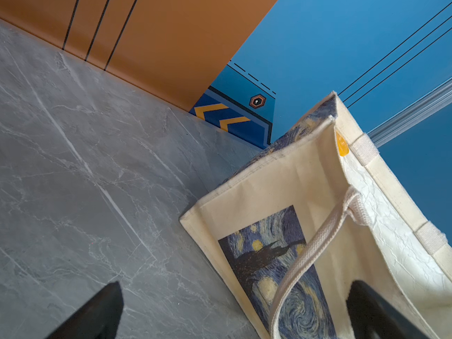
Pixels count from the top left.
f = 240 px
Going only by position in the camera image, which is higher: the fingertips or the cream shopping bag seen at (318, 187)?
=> the cream shopping bag seen at (318, 187)
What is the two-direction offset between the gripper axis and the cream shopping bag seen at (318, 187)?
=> right: 8.9 cm, down: 5.3 cm
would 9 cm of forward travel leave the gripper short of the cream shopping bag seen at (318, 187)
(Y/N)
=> Y
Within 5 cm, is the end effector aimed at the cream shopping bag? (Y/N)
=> N
